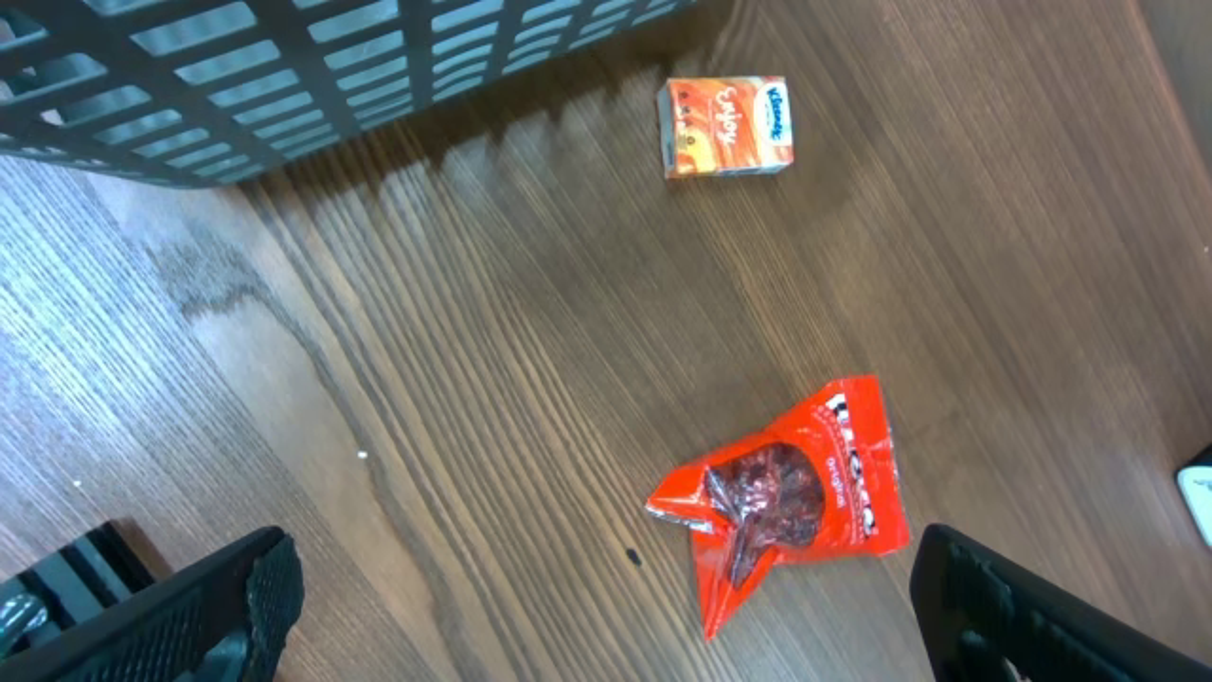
Query: For a person standing where the camera is and facing the same way, which hand, left or right, is nearer to the bag at 788,499?
Result: right
Query: A puck slides from the bag at 788,499 horizontally toward the right border of the image. Will it go over the image's central vertical line?
Result: no
